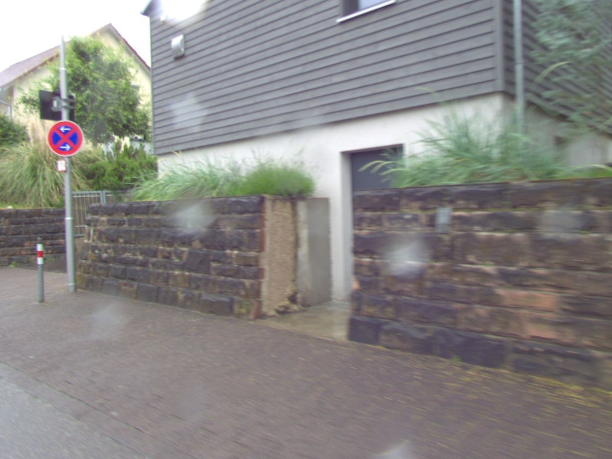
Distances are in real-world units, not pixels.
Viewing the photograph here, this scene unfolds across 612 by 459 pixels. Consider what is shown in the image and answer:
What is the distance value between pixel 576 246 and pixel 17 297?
27.0ft

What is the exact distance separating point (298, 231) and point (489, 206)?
279 centimetres

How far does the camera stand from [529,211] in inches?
153

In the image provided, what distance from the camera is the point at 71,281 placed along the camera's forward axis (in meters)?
10.1

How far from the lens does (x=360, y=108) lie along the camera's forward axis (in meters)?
6.51

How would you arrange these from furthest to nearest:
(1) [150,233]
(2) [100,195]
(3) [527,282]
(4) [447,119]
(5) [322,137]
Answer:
(2) [100,195] > (1) [150,233] > (5) [322,137] > (4) [447,119] > (3) [527,282]

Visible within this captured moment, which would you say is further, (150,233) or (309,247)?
(150,233)

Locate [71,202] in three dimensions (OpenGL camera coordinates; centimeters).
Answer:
(-636, 71, -1386)

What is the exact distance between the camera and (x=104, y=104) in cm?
1898

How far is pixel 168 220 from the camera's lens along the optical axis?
23.6 ft

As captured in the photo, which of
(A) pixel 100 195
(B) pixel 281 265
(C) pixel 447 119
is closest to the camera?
(C) pixel 447 119

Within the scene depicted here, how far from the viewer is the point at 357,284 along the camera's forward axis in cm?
694

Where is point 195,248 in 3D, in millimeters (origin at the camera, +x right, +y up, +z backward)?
(-1473, -246, -6810)

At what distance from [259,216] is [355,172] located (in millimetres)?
1611

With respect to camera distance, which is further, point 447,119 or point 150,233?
point 150,233

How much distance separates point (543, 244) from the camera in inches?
151

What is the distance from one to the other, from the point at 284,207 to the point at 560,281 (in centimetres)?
335

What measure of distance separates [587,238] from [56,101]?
17632 millimetres

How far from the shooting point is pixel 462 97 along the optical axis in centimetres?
557

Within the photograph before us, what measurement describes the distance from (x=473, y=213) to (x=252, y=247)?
2707 millimetres

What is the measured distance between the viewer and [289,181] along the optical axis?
655cm

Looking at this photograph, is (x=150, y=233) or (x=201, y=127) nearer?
(x=150, y=233)

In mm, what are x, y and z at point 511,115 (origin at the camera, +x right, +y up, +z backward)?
(1893, 1015, -4576)
